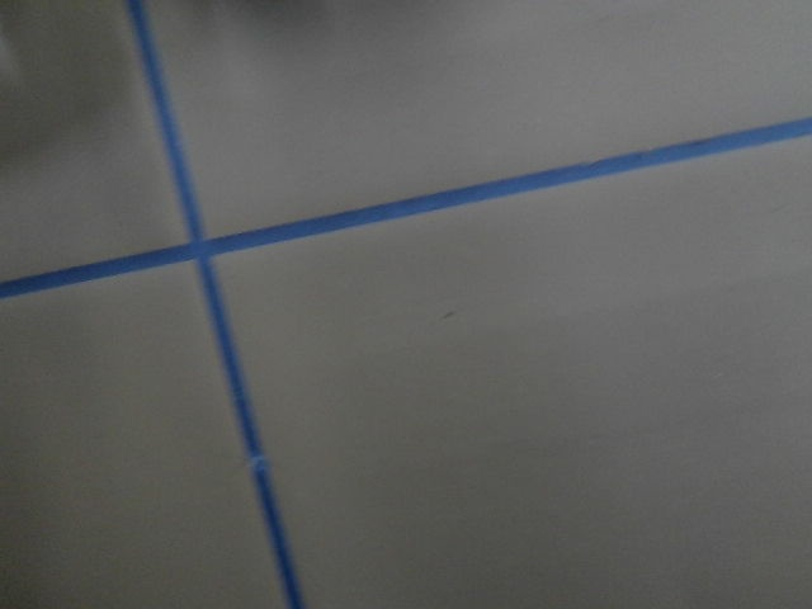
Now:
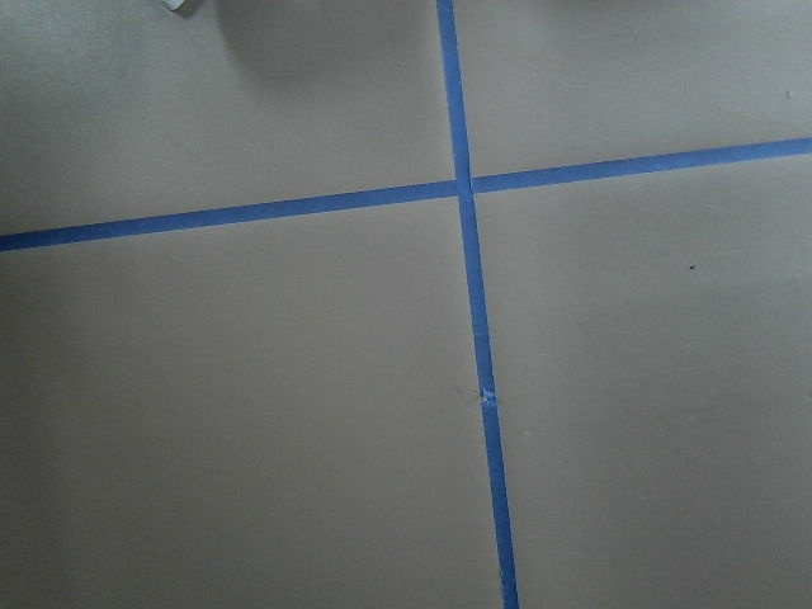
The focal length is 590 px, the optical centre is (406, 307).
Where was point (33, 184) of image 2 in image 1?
out of view
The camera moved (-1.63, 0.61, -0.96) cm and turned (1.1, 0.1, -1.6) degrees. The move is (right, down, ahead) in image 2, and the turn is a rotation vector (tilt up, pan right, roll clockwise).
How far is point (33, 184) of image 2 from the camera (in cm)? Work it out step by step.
In image 1: out of view, so can't triangulate
Depth: about 36.7 cm
